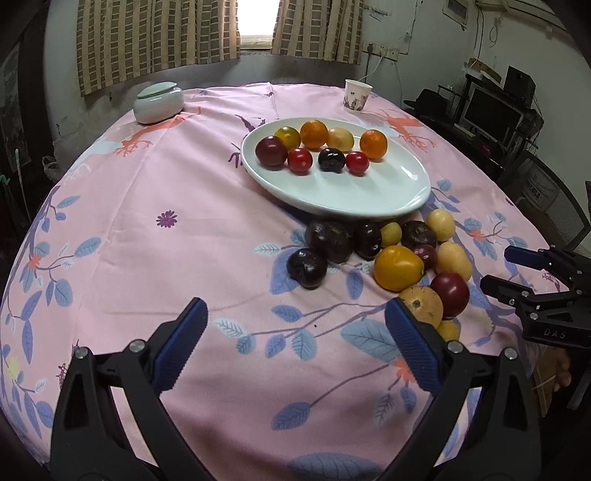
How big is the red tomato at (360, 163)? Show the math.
Physical span ≈ 3.1 cm
Edges: (345, 163), (369, 163)
Apparent span = 369 - 345 = 24 px
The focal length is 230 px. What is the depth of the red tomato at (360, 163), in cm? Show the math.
Distance from the camera = focal length · physical span / apparent span = 230 · 3.1 / 24 = 29.7 cm
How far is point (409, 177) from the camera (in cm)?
29.2
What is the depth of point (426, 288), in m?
0.148
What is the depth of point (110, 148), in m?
0.329
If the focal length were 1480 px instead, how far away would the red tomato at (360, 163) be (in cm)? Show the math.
Distance from the camera = focal length · physical span / apparent span = 1480 · 3.1 / 24 = 191.2 cm
